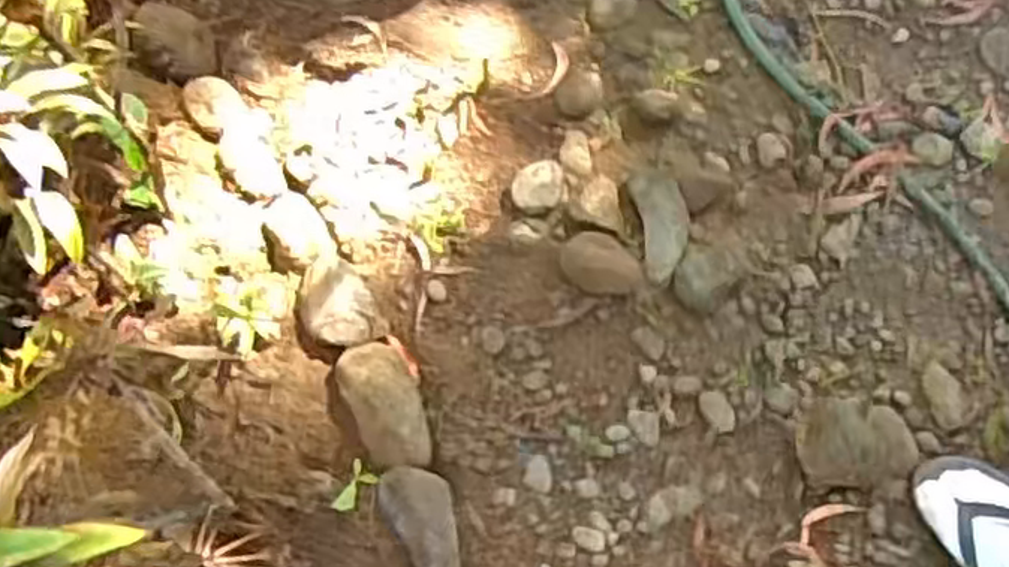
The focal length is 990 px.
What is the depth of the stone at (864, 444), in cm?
112.3
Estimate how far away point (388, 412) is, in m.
1.116
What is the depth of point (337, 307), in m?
1.169
